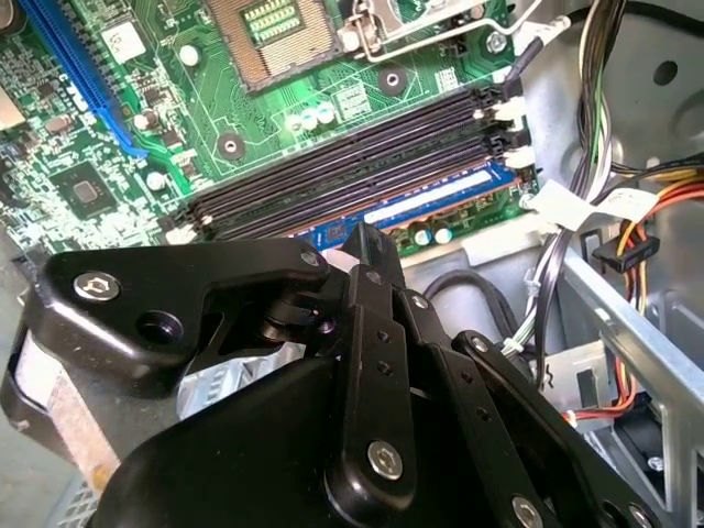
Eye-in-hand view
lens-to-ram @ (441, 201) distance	17.2 cm
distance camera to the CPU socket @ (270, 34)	16.9 cm
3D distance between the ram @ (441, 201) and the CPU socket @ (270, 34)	9.4 cm
